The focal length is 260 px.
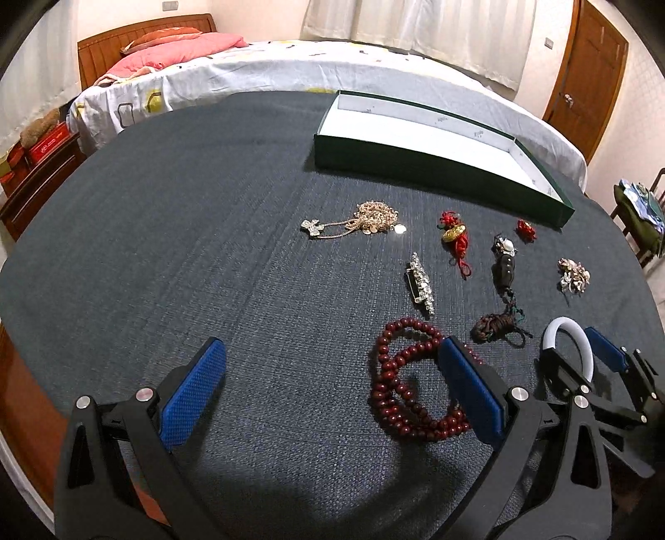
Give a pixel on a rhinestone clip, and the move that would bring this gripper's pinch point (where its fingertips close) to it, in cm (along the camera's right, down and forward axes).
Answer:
[421,283], offset (5.6, -2.6, 2.4)

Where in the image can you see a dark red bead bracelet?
(391, 374)

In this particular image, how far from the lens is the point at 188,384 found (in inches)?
2.90

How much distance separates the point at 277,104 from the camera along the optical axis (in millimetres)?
385

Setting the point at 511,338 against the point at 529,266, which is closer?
the point at 511,338

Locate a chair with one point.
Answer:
(631, 223)

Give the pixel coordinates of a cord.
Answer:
(504, 270)

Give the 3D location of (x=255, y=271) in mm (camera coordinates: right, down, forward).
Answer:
(-49, 2, 159)

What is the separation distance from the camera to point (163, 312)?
13.3 cm

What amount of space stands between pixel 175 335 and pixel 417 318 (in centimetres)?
14.5

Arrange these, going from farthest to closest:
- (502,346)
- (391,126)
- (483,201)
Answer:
(391,126) → (483,201) → (502,346)

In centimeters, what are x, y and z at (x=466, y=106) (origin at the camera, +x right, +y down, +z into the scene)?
(33.0, -39.8, 47.5)

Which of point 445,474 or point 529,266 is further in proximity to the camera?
point 529,266

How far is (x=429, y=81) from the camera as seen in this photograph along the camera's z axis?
1.515ft

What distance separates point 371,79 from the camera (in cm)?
48.6

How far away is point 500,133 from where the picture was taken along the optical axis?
1.122 ft

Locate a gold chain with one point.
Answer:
(370, 216)

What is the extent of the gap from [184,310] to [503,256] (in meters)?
0.232

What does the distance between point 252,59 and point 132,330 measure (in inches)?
28.04

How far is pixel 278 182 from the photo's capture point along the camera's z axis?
21.9 cm

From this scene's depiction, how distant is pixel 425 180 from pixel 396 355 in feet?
0.587

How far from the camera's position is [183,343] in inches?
4.86
